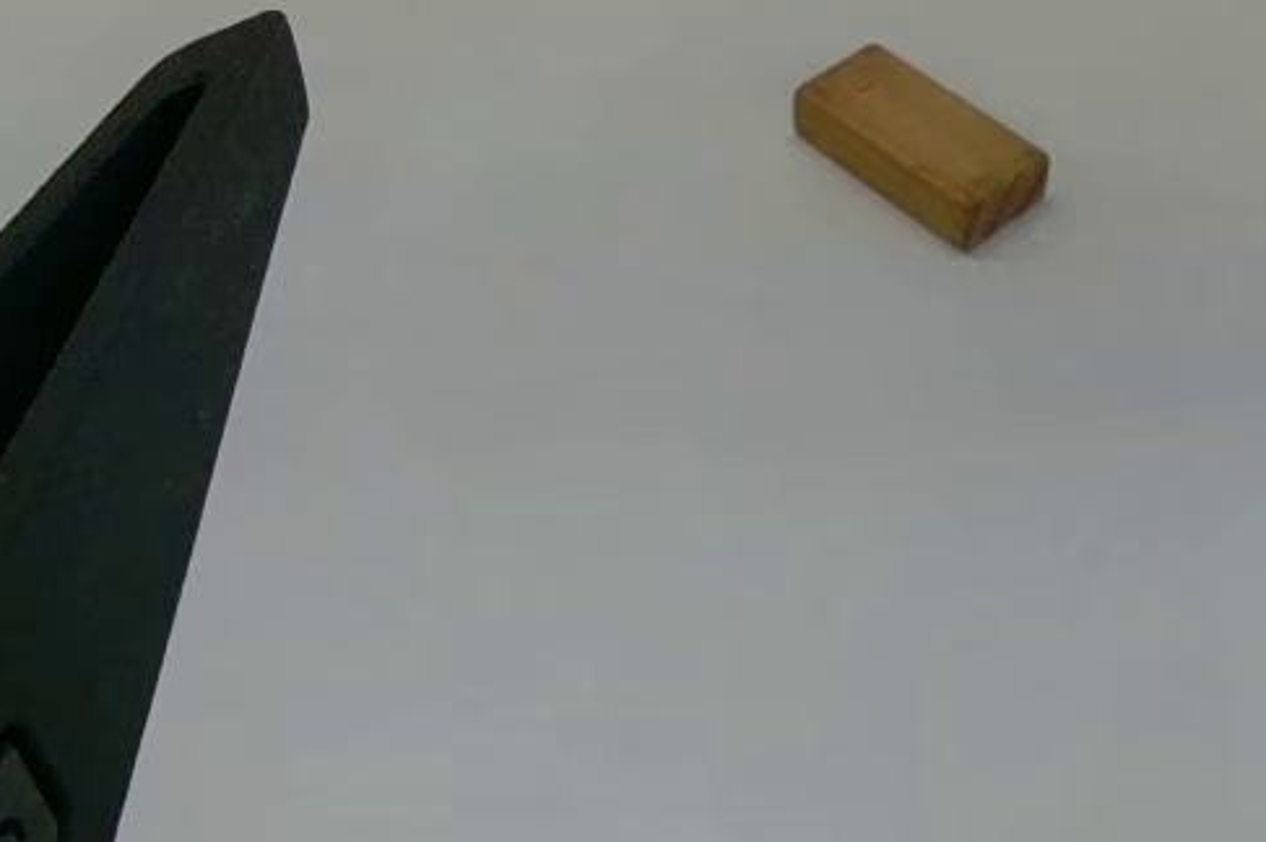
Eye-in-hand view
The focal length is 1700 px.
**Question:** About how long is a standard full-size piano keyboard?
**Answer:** A standard 88-key piano keyboard is about 1.2 metres long.

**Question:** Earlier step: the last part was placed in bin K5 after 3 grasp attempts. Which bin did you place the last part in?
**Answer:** Bin K5.

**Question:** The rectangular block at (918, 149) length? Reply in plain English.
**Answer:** Tip to tip, the rectangular block at (918, 149) measures about 6.0 cm.

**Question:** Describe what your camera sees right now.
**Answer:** A small tan wooden block with slightly rounded edges sits on a pale grey surface towards the upper right. A dark, pointed gripper finger with a long slot in it comes in along the left edge.

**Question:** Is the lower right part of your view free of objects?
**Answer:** Yes, it's clear.

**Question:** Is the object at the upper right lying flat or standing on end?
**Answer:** It is lying flat on one of its broad faces.

